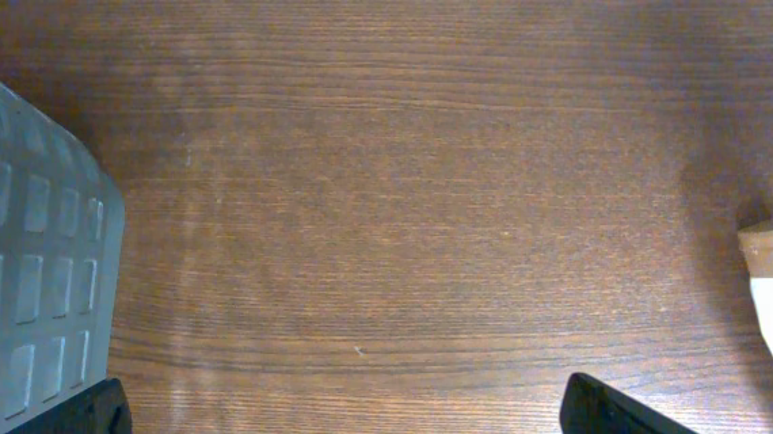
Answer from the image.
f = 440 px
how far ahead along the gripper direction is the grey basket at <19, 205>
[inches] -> around 3.5 in
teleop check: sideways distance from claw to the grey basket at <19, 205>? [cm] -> 12.7 cm left
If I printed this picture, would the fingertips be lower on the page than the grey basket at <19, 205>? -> yes
